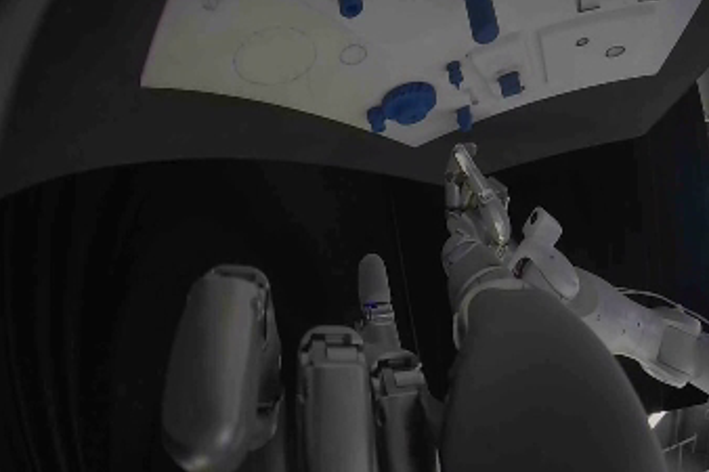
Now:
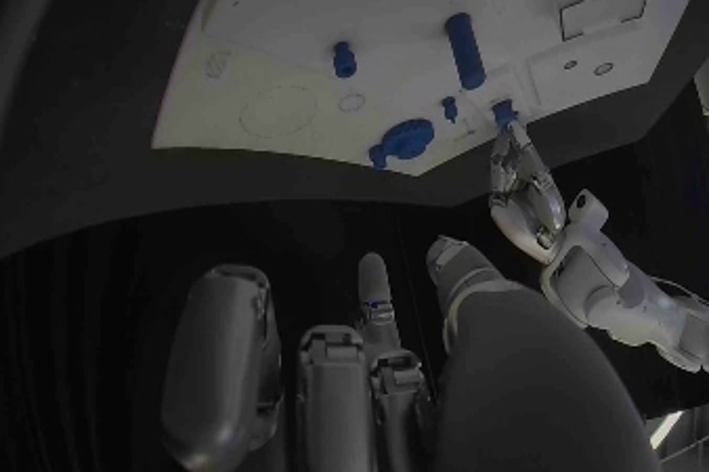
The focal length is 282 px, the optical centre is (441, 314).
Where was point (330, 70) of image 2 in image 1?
[334, 10]
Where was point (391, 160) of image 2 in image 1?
[389, 125]
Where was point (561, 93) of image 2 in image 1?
[569, 72]
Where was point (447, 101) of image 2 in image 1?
[453, 66]
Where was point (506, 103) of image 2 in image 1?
[513, 76]
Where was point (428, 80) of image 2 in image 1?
[436, 38]
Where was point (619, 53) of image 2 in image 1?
[632, 37]
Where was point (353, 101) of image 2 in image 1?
[355, 53]
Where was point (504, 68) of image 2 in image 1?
[514, 36]
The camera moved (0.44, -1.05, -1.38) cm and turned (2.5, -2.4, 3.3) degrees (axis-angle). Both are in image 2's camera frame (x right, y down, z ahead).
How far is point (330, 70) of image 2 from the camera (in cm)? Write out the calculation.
Match in image 1: (334, 10)
Lens distortion: too large to triangulate
Depth ≈ 14.7 cm
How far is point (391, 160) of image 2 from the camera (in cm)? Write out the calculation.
Match in image 1: (389, 125)
Lens distortion: too large to triangulate
Depth ≈ 37.1 cm
